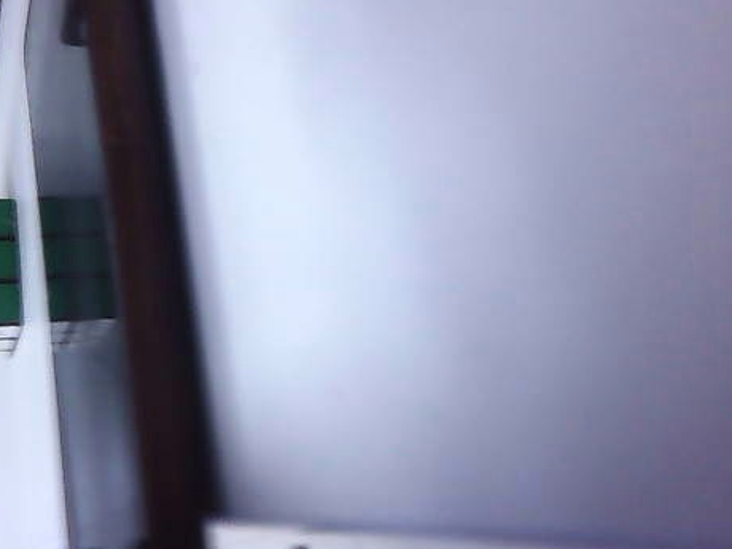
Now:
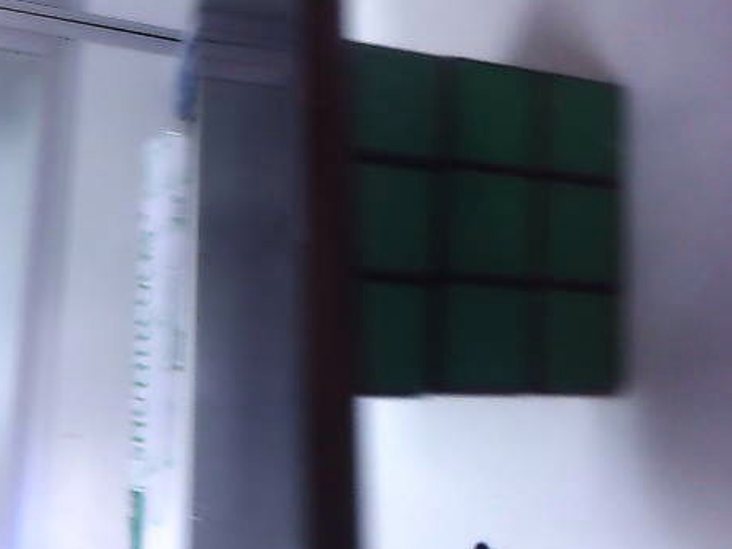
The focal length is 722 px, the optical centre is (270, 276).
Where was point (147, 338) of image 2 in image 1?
out of view
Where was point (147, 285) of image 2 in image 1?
out of view
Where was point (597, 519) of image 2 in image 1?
[29, 385]
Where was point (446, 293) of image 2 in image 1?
out of view
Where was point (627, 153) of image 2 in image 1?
[19, 225]
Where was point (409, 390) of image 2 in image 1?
out of view
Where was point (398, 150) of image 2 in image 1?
out of view
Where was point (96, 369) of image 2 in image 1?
out of view
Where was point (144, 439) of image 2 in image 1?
out of view
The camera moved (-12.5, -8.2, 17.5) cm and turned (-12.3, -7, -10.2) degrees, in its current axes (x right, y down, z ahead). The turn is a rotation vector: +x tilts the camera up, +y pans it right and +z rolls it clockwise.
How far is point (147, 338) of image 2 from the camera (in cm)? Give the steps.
Same point in image 1: out of view, so can't triangulate
Estimated depth: about 58.3 cm
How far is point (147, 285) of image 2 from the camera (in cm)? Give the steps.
Same point in image 1: out of view, so can't triangulate
Estimated depth: about 59.7 cm
